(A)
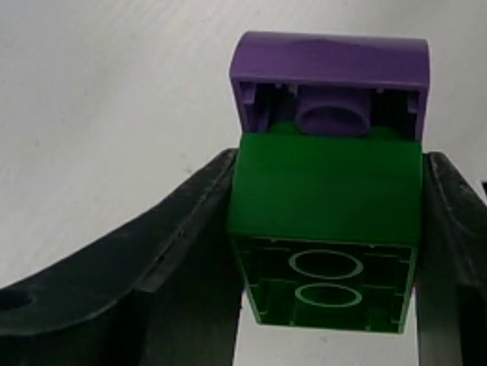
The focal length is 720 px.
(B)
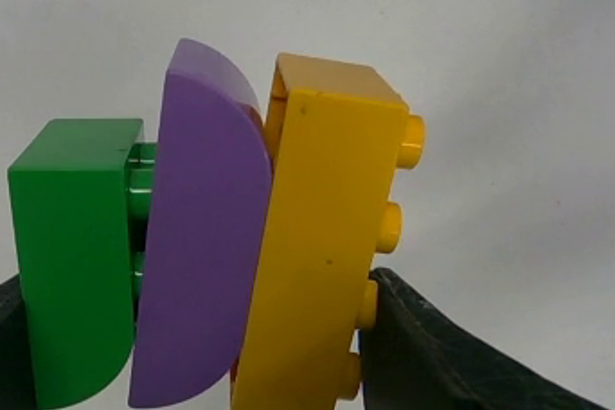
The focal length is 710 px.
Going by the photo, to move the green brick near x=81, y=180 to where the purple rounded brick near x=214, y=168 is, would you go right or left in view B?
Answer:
Right
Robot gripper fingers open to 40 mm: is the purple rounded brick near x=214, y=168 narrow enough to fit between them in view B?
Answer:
Yes
